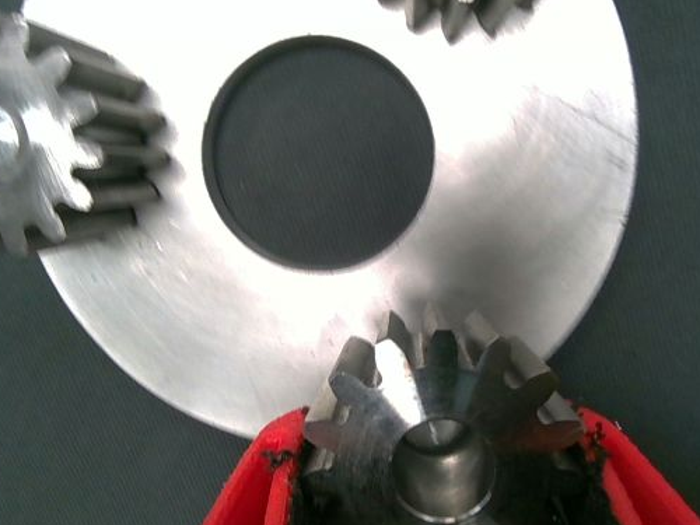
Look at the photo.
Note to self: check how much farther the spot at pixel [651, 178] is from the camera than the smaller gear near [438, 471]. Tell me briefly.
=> Close to 3.9 centimetres.
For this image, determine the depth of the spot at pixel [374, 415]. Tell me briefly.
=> 7.4 centimetres or so.
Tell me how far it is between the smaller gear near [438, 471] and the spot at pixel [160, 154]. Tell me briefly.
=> 8.4 centimetres
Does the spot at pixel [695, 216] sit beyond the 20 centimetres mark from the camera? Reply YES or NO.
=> NO
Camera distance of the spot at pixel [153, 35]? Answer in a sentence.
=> I'd estimate 11.6 centimetres.
